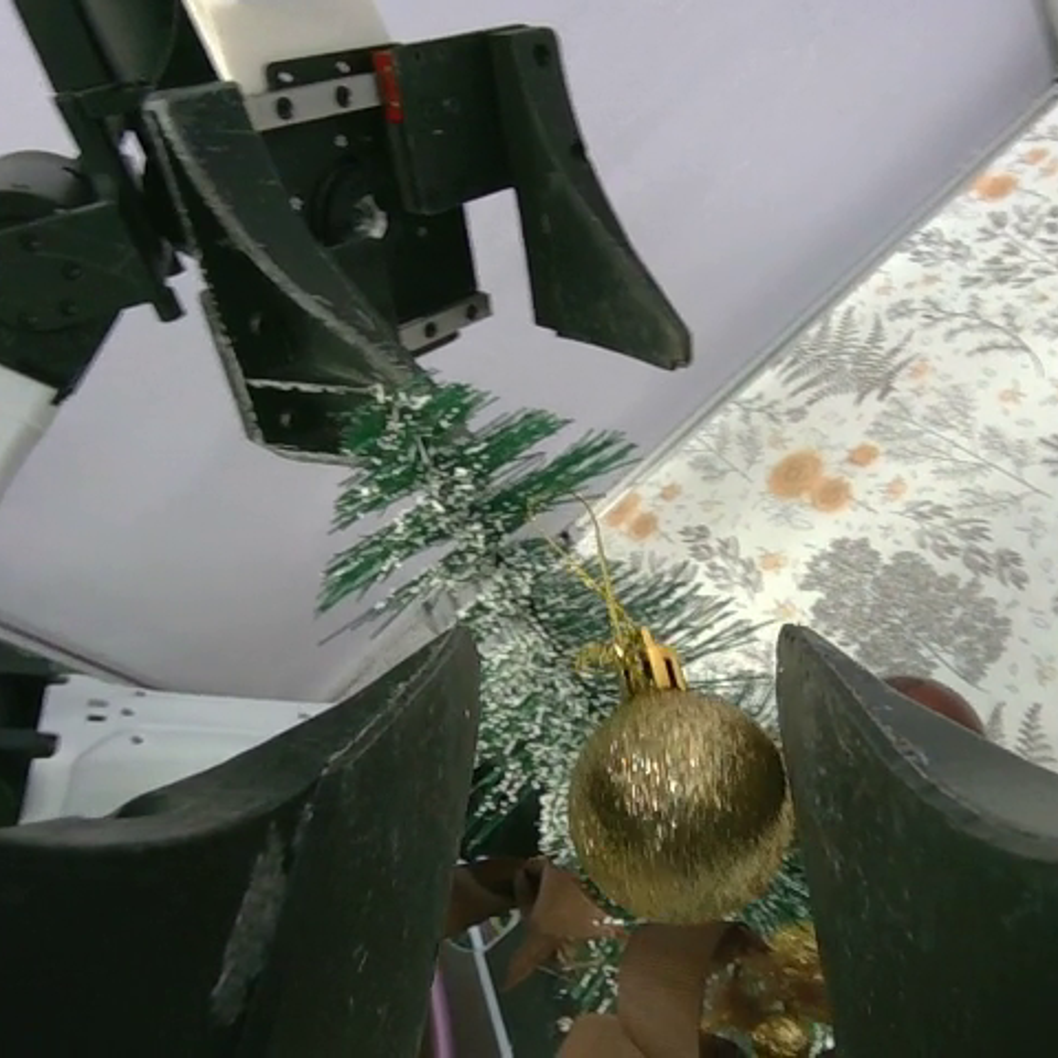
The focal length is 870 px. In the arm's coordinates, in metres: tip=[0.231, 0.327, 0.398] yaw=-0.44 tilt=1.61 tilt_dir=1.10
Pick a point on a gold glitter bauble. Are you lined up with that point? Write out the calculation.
Gold glitter bauble: pixel (679, 792)
Spot straight below the gripper: right of the image
Offset right in the image ≈ 0.010 m (measured in the arm's xy plane; from this camera angle, the point appears left of the landing spot)
Offset up in the image ≈ -0.028 m
Image right, in the arm's axes = (cos(yaw), sin(yaw)) = (cos(-0.44), sin(-0.44)) = (0.905, -0.426)
Image up, in the arm's axes = (-sin(yaw), cos(yaw)) = (0.426, 0.905)
Move = offset right × image right + offset up × image up = 0.010 × (0.905, -0.426) + (-0.028) × (0.426, 0.905) = (-0.003, -0.030) m
Goal = tip + move = (0.231, 0.327) + (-0.003, -0.030) = (0.228, 0.297) m
Distance to move = √((-0.003)² + (-0.030)²) = 0.030 m
Lined up (within 0.02 m)? 0.030 ≥ 0.02, so no
